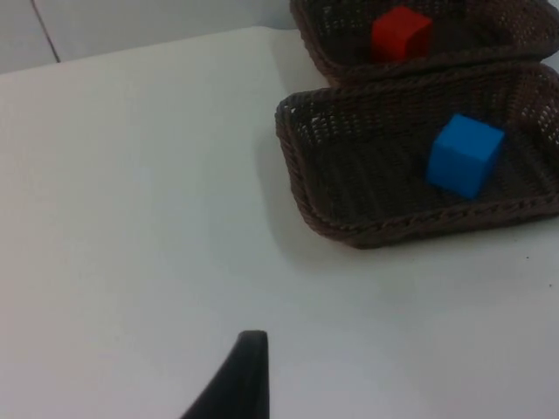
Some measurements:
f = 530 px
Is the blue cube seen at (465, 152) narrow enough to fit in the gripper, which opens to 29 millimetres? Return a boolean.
False
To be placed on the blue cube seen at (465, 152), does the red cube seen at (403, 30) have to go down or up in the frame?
Down.
